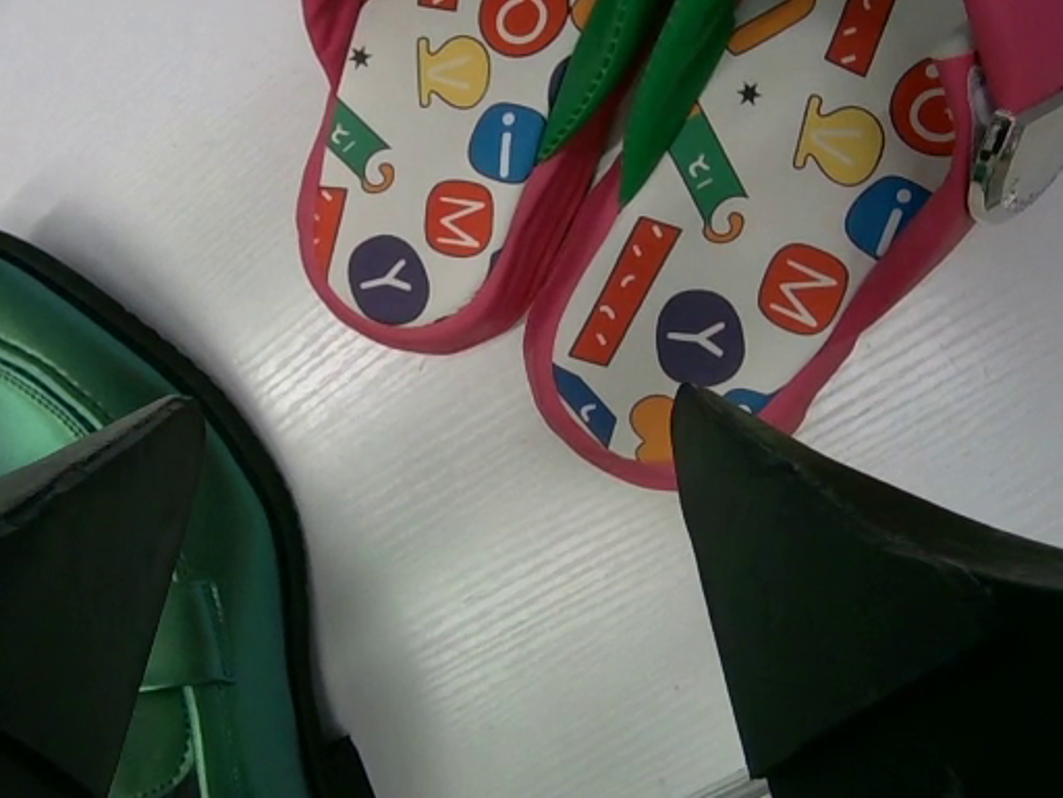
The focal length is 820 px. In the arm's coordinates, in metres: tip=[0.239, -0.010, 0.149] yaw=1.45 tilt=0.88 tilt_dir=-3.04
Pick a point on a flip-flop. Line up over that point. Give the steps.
Flip-flop: pixel (821, 138)
Where the gripper would land: (529, 363)
Error right in the image ≈ 0.079 m
Error up in the image ≈ 0.061 m
Image right, in the arm's axes = (cos(yaw), sin(yaw)) = (cos(1.45), sin(1.45)) = (0.121, 0.993)
Image up, in the arm's axes = (-sin(yaw), cos(yaw)) = (-0.993, 0.121)
Move = error right × image right + error up × image up = 0.079 × (0.121, 0.993) + 0.061 × (-0.993, 0.121) = (-0.051, 0.086) m
Goal = tip + move = (0.239, -0.010) + (-0.051, 0.086) = (0.188, 0.076) m
Distance to move = √((-0.051)² + 0.086²) = 0.100 m
Lined up already (within 0.02 m)? 0.100 ≥ 0.02, so no
